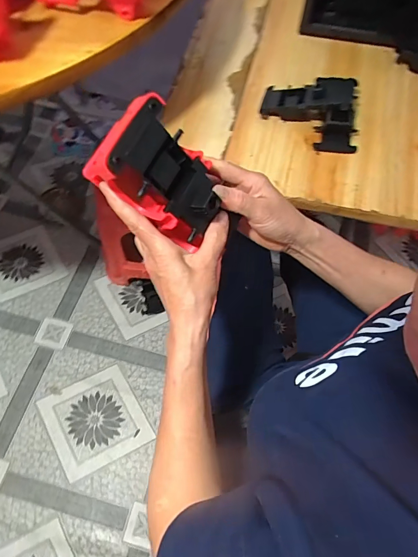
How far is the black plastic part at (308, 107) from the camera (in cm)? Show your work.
Endpoints: (259, 114), (355, 114)
True size ≈ 16.5 cm
Size in the image = 355 - 259 = 96 px
Focal length ≈ 360 px
Distance = focal length * true size / size in the image = 360 * 16.5 / 96 = 61.9 cm
